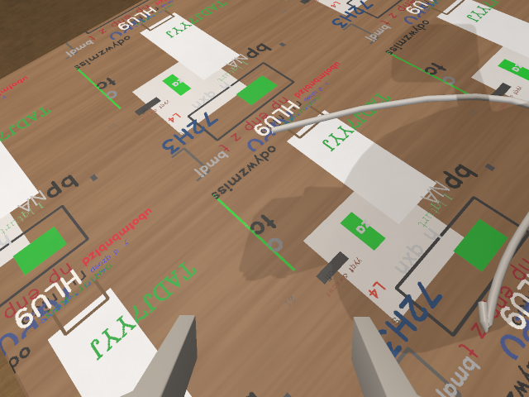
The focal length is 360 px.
[INFO] distance from camera to the spot at pixel 280,324: 15.6 cm
[INFO] camera range to the spot at pixel 1,308: 16.8 cm
[INFO] fingertips to the spot at pixel 499,95: right by 13.4 cm, up by 8.6 cm and forward by 11.9 cm
[INFO] L/R offset from the gripper to the spot at pixel 1,308: left by 12.8 cm
[INFO] hand lateral shift for the spot at pixel 280,324: right by 0.3 cm
